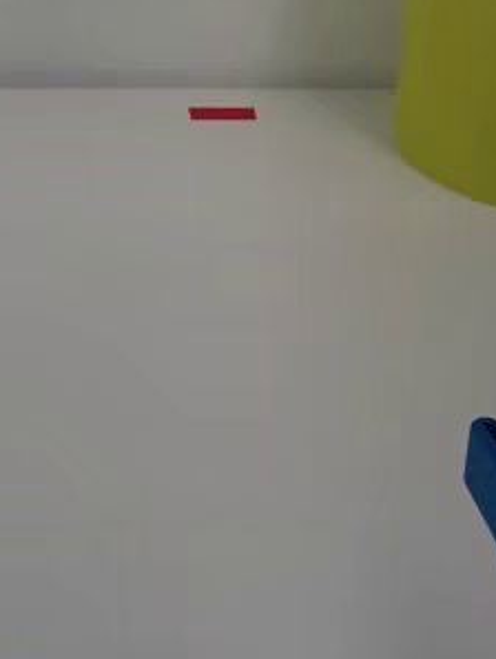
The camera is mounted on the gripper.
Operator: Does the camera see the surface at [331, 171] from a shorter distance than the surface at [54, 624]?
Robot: no
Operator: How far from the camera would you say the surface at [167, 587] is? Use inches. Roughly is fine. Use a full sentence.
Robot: Along the camera's viewing axis, the surface at [167, 587] is 13 inches out.
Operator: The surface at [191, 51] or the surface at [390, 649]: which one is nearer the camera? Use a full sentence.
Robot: Depth-wise, of the surface at [191, 51] and the surface at [390, 649], the nearer is the surface at [390, 649].
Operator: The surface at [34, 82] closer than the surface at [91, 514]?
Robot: no
